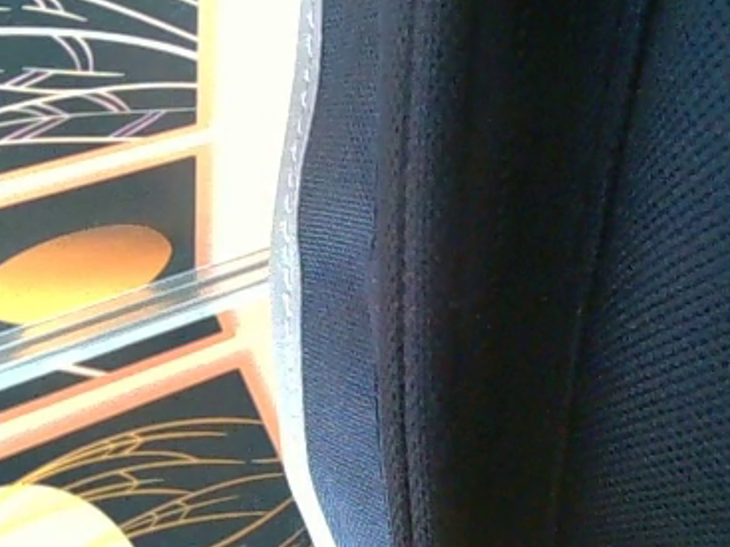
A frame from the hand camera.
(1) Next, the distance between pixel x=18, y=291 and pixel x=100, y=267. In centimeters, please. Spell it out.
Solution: seven centimetres
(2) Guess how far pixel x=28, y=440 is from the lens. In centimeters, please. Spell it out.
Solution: seventy-nine centimetres
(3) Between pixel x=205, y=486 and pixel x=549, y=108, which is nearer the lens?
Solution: pixel x=549, y=108
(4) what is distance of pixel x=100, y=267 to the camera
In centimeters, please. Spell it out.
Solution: seventy-six centimetres
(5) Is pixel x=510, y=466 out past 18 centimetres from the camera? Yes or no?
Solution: no
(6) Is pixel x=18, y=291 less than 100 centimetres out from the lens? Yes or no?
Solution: yes
